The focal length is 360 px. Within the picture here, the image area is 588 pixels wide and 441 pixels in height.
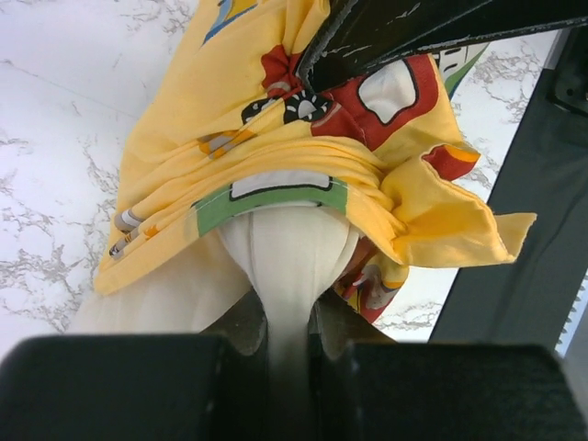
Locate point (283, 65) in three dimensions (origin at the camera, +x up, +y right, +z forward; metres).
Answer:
(0.043, -0.004, 0.099)

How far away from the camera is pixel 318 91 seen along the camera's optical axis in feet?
0.34

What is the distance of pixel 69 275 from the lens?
1.023 ft

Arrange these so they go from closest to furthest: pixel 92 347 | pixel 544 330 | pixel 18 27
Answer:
pixel 92 347 → pixel 18 27 → pixel 544 330

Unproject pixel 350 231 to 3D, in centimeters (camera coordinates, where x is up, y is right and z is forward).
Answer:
(-0.3, 1.4, 9.9)

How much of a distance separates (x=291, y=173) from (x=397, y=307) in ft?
0.87

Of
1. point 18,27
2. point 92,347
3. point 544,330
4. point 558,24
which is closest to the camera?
point 92,347

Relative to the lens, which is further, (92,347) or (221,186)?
(221,186)

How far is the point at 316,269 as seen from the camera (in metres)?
0.09

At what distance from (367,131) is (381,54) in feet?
0.07

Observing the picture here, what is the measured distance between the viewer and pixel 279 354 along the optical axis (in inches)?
3.27

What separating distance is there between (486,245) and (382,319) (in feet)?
0.82

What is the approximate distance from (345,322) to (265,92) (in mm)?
64

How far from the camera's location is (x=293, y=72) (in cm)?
9.9

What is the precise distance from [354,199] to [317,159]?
0.60 inches

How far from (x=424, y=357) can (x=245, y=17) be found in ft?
0.33

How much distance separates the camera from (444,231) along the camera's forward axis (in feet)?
0.32

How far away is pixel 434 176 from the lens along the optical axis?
93 millimetres

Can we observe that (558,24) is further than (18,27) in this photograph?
No

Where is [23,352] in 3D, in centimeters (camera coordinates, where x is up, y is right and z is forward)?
(-1.2, -2.6, 3.3)

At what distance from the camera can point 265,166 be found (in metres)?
0.10

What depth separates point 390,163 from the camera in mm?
110

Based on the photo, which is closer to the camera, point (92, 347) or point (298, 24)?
point (92, 347)
